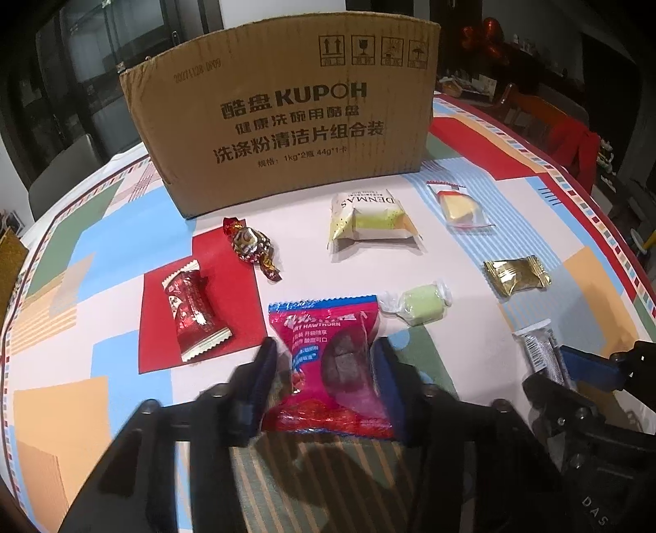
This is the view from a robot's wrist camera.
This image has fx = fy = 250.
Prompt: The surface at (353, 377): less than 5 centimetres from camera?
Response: no

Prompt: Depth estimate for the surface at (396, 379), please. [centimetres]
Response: 8.5 centimetres

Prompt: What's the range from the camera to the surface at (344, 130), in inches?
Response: 6.7 inches

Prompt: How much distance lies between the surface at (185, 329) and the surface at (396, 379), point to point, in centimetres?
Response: 11.3 centimetres

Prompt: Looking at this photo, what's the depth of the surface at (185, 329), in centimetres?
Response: 12.6 centimetres

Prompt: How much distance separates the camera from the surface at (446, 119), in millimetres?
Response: 323 millimetres

